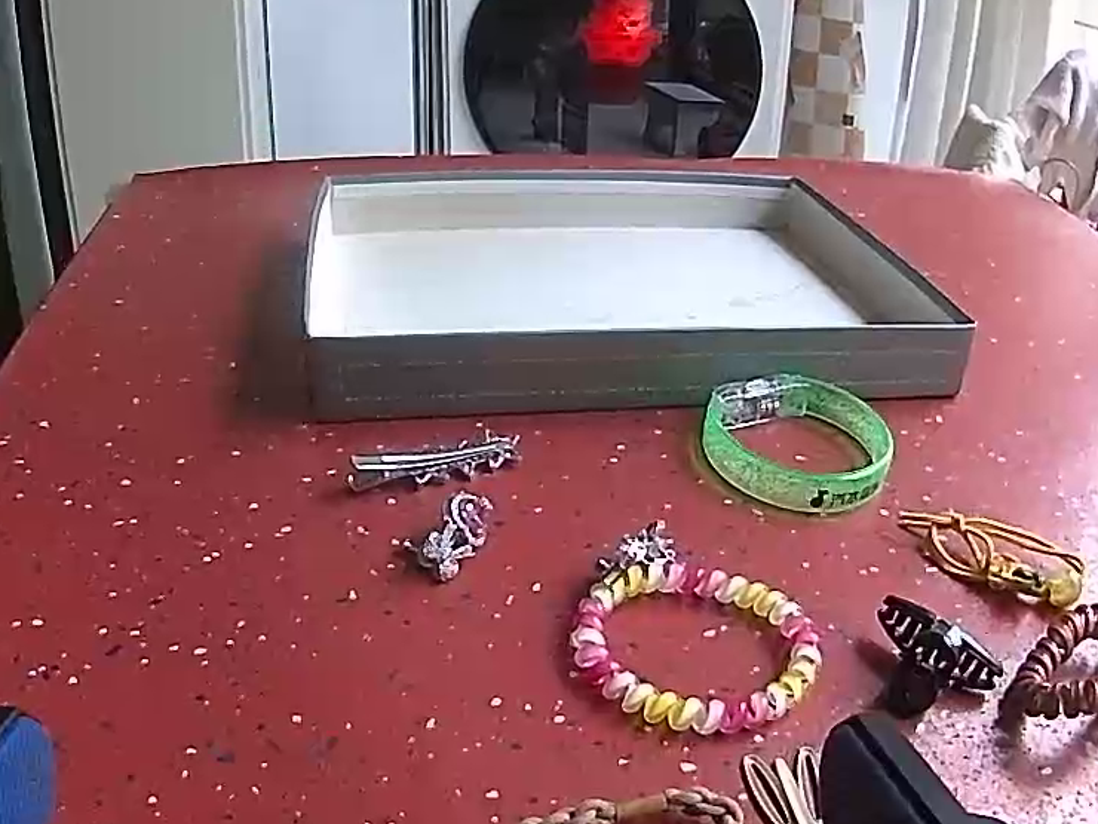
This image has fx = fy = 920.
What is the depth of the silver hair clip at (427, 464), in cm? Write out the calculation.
True size ≈ 6.1 cm
Edges: (350, 476), (516, 452)
Size in pixels = √((516 - 350)² + (476 - 452)²) = 168 px
Depth = focal length · true size / size in pixels = 920 · 6.1 / 168 = 33.4 cm
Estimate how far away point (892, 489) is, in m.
0.313
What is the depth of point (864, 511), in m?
0.303
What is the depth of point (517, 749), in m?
0.225
